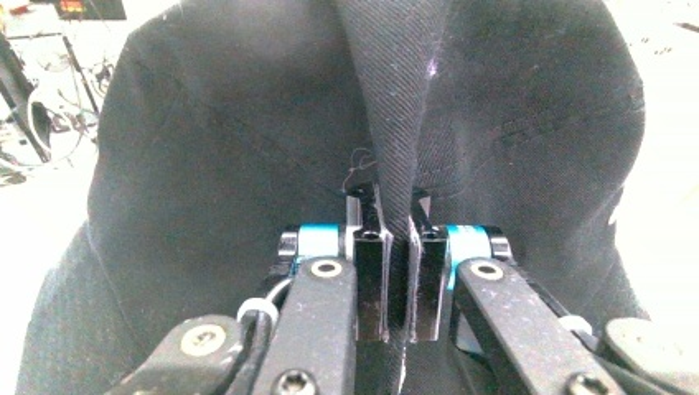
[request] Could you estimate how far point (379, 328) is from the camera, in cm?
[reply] 8.9
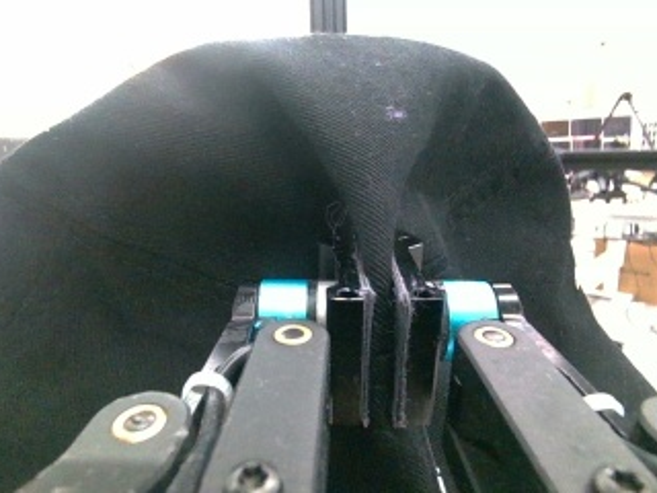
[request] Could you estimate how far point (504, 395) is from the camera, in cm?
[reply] 6.2
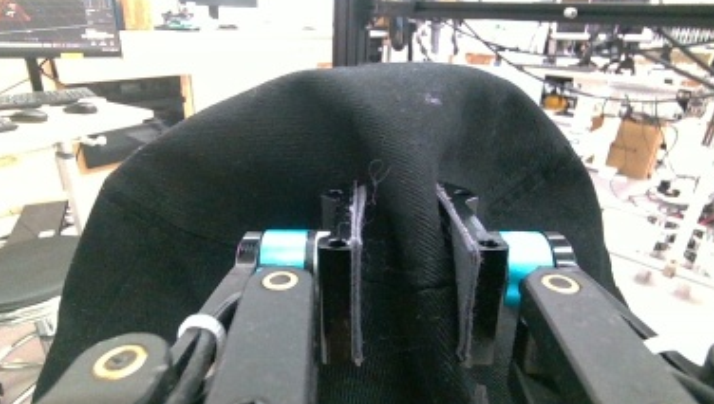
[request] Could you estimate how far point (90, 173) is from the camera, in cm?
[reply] 225.3
